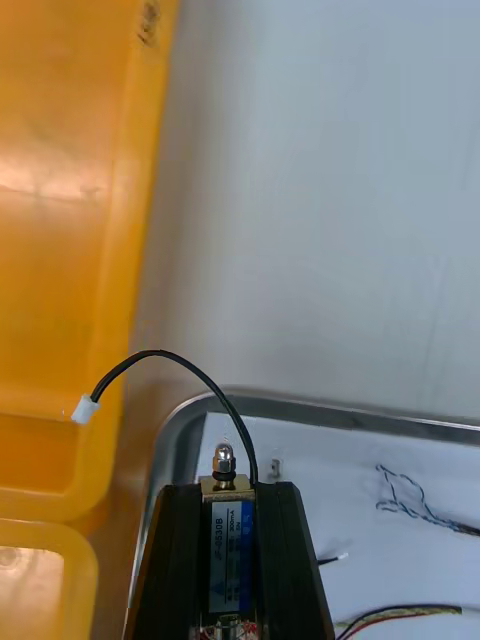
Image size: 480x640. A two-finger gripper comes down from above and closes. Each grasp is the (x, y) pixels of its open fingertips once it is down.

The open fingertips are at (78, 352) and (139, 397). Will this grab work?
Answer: Yes

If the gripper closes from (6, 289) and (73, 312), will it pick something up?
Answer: No

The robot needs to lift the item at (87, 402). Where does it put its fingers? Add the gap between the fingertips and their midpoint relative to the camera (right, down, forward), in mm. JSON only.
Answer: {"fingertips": [[72, 369], [128, 409]], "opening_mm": 30, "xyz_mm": [-56, 34, 169]}

